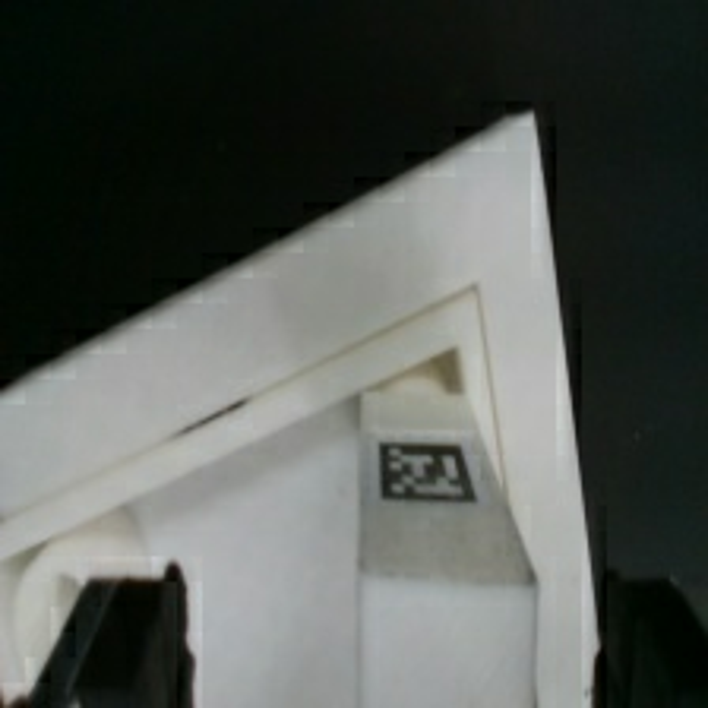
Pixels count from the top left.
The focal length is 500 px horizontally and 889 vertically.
### Depth ordering question: pixel [55, 377] in front of pixel [42, 633] relative to the camera?
A) Yes
B) No
A) Yes

### Depth ordering question: pixel [431, 409] in front of pixel [52, 624] relative to the camera?
A) Yes
B) No
A) Yes

### Depth ordering question: pixel [570, 482] in front of pixel [586, 396] relative to the camera?
A) No
B) Yes
B) Yes

### what depth is pixel [526, 61] at
A) 250 millimetres
B) 150 millimetres
B) 150 millimetres

### Measure how far pixel [570, 482] and pixel [55, 377] are from each other.
A) 98 millimetres
B) 145 millimetres
B) 145 millimetres

### Please compute the straight-line distance between pixel [42, 633] and pixel [586, 396].
A) 187 millimetres
B) 90 millimetres
A) 187 millimetres

### In the actual world, pixel [526, 61] is how far from pixel [431, 409]?
A) 68 millimetres
B) 32 millimetres
A) 68 millimetres

